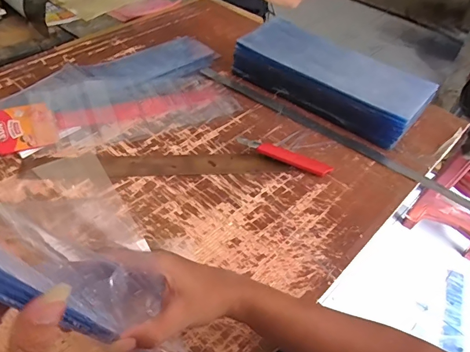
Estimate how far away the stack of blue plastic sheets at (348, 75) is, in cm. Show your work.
Edge pixels: (236, 41), (418, 118)
Actual size ~ 40.2 cm
Size in pixels = sqrt((418 - 236)**2 + (118 - 41)**2) = 198 px
Focal length ~ 380 px
Distance = focal length * actual size / size in pixels = 380 * 40.2 / 198 = 77.2 cm
